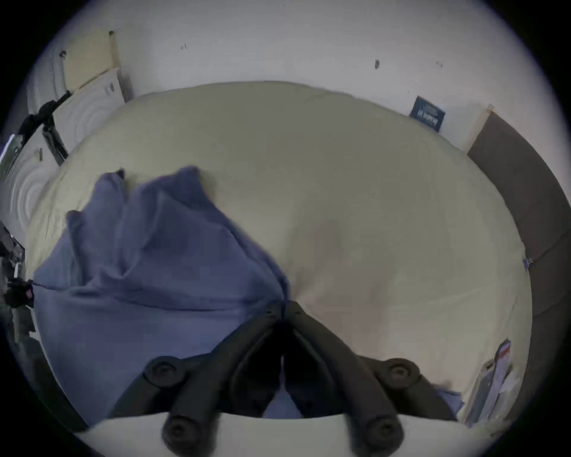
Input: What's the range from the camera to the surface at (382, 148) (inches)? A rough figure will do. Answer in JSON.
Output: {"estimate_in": 10}
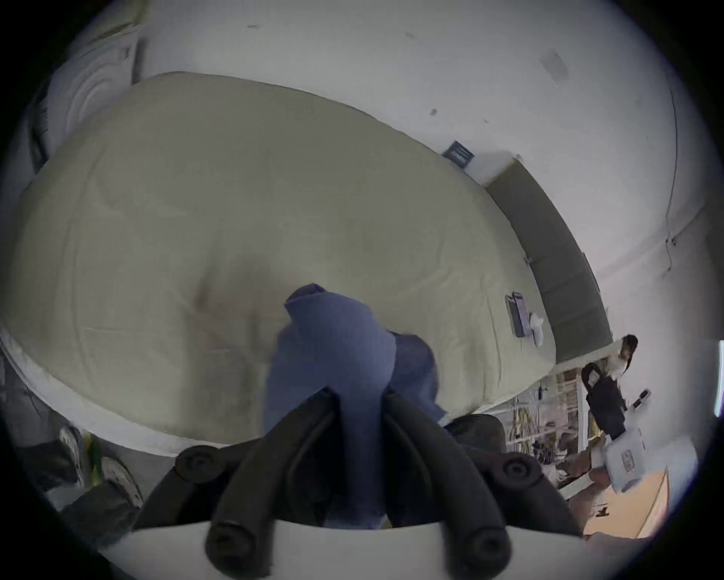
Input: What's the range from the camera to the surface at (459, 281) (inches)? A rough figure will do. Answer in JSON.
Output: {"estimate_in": 19}
